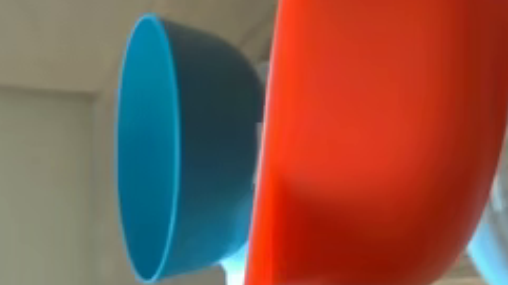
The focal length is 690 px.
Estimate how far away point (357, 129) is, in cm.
9.3
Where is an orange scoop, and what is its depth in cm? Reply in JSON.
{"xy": [401, 5], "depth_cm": 9.3}
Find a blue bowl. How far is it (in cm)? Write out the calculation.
Location: (190, 89)
Edges: (173, 276), (197, 30)
Size in the image = √((197 − 173)² + (276 − 30)²) = 247 px
Physical size ≈ 14.1 cm
Distance from the camera = focal length × physical size / size in the image = 690 × 14.1 / 247 = 39.4 cm
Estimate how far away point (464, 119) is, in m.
0.09
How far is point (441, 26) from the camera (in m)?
0.09
